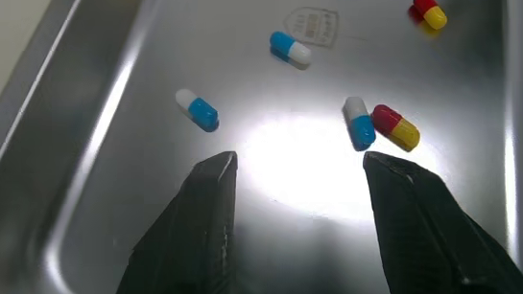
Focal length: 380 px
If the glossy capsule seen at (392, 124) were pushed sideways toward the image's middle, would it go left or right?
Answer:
Left.
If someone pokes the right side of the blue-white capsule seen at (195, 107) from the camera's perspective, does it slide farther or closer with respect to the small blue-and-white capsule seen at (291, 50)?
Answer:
Farther.
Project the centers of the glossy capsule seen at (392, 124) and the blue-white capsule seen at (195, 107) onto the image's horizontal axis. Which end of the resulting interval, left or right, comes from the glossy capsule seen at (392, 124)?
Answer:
Right.
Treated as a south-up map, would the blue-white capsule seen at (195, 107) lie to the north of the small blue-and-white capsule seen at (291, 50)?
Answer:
Yes.
